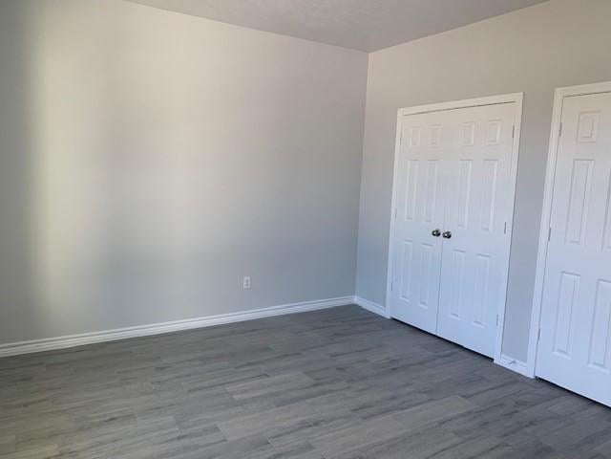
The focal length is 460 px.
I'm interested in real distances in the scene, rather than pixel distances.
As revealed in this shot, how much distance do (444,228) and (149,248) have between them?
2585 millimetres

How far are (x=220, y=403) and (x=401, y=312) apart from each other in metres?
2.27

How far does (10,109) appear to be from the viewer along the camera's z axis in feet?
10.9

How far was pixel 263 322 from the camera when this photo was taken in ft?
14.5

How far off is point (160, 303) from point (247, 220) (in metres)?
1.08

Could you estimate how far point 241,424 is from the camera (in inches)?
105

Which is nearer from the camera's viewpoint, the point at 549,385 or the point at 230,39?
the point at 549,385

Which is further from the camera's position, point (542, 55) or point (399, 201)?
point (399, 201)

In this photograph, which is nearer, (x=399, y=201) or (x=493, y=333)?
(x=493, y=333)

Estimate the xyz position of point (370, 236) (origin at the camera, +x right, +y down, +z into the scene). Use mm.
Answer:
(705, 77, 4938)

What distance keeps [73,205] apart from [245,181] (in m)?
1.47

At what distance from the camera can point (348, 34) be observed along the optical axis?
4215mm

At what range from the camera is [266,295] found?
15.0 ft

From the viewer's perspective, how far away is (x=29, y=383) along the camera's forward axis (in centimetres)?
304

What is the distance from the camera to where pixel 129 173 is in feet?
12.4

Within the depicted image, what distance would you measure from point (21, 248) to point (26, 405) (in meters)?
1.23

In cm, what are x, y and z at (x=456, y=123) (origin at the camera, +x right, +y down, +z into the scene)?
(130, -91, 393)

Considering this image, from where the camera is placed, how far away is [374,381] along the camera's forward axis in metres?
3.28

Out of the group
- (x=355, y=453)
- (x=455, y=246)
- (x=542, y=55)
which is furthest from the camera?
(x=455, y=246)

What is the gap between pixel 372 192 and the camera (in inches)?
192

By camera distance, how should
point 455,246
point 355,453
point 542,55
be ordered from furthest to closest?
point 455,246 > point 542,55 > point 355,453

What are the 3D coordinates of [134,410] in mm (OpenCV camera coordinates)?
(-1032, 1089, 2758)

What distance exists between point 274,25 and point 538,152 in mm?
2423
